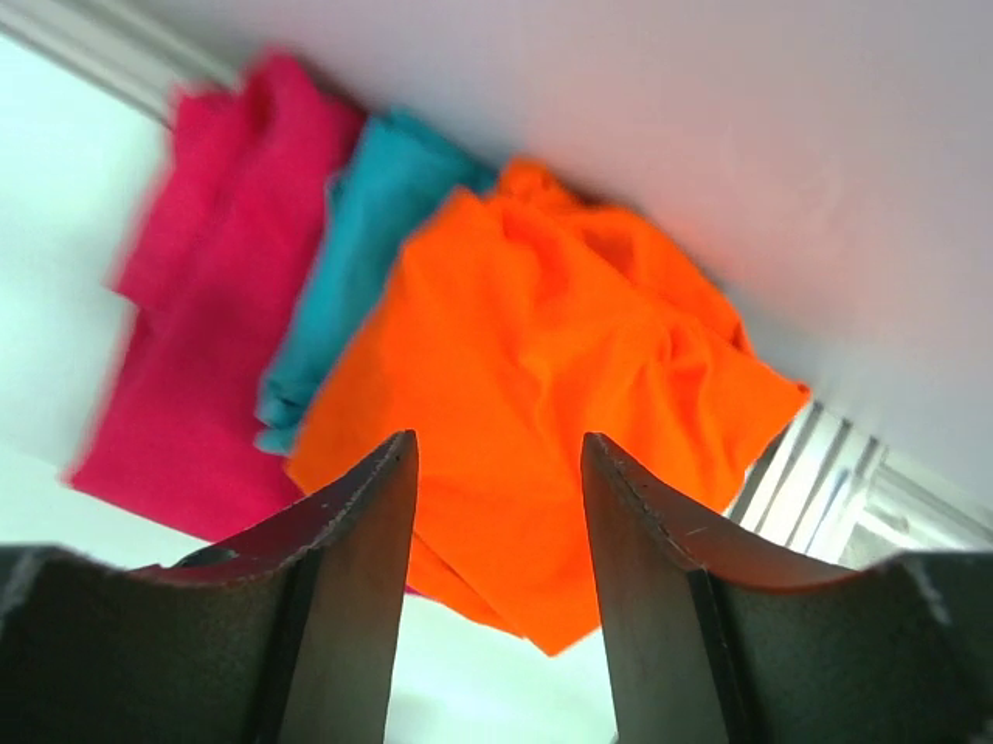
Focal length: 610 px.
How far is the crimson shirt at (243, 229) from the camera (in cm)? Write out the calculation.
Actual size: about 23.7 cm
Opposite edges: (175, 527), (284, 54)
Size in the image = sqrt((284 - 175)^2 + (527 - 54)^2) = 485 px
Depth = focal length * actual size / size in the image = 610 * 23.7 / 485 = 29.8 cm
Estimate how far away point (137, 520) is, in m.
0.32
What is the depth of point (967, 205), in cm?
17.8
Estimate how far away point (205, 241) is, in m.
0.30
